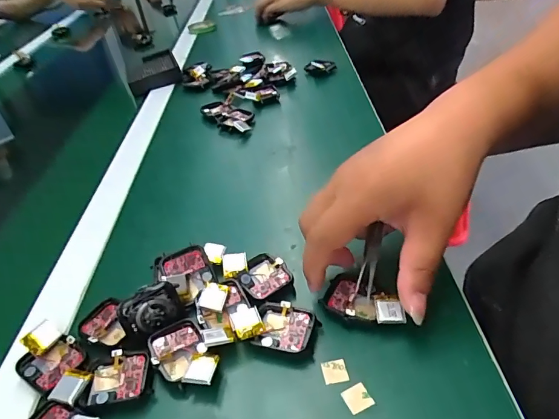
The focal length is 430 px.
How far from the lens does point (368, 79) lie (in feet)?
3.411

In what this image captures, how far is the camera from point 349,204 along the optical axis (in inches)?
10.86

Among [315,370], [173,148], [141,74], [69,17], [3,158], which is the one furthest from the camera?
[69,17]

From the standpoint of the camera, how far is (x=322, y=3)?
0.914 metres

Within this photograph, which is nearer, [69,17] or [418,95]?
[418,95]

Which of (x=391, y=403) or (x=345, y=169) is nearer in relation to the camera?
(x=391, y=403)

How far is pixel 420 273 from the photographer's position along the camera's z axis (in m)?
0.269

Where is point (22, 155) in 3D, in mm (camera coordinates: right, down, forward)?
(-855, -178, 1419)

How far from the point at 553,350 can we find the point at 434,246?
0.092 meters

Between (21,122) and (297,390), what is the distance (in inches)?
56.18

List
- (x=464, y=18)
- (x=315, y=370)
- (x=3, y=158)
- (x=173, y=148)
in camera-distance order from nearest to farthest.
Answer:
1. (x=315, y=370)
2. (x=173, y=148)
3. (x=464, y=18)
4. (x=3, y=158)

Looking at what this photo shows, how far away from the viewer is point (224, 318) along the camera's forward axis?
0.312 meters

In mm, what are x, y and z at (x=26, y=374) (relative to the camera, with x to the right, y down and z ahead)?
(-172, 112, 291)

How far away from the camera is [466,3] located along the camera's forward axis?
0.995 m

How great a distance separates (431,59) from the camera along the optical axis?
105.2 centimetres

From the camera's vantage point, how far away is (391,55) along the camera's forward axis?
1.004 metres

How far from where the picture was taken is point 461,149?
277 mm

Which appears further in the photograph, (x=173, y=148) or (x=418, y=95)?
(x=418, y=95)

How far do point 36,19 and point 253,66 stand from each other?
1188 millimetres

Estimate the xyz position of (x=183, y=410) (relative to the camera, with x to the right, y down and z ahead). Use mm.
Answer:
(-60, 126, 267)

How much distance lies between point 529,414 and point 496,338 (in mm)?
87

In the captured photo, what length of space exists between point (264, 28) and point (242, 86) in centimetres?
39.3

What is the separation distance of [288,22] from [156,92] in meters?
0.389
